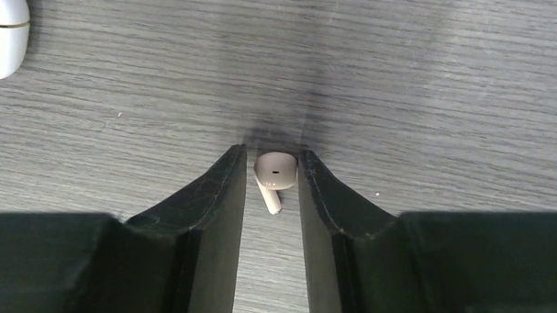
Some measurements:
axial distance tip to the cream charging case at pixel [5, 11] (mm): 27
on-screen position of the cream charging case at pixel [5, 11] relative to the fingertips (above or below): above
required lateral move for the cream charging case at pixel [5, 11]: left
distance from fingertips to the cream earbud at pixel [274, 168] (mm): 4
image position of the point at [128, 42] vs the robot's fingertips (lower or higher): higher
